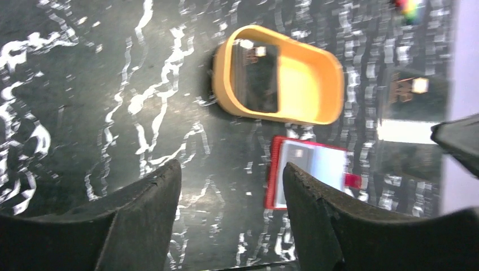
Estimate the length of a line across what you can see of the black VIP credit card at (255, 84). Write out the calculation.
Physical size ~ 8.4 cm
Edge pixels: (255, 40), (255, 110)
Size in the image = 110 - 40 = 70 px
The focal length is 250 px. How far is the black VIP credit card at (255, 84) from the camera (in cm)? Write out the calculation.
Distance from the camera = focal length * physical size / size in the image = 250 * 8.4 / 70 = 30.0 cm
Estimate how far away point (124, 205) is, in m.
0.080
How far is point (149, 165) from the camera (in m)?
0.264
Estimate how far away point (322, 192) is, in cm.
9.5
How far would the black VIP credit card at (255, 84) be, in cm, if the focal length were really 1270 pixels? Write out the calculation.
Distance from the camera = focal length * physical size / size in the image = 1270 * 8.4 / 70 = 152.4 cm
